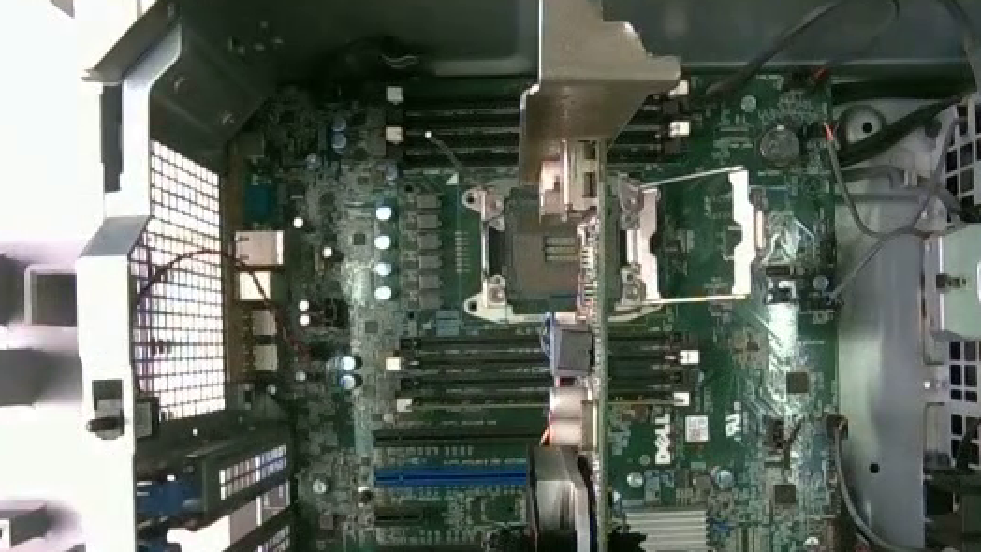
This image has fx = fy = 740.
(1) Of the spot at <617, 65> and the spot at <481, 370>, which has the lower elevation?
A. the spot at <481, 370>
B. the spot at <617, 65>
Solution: A
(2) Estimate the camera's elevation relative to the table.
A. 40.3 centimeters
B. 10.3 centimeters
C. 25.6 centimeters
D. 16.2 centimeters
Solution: A
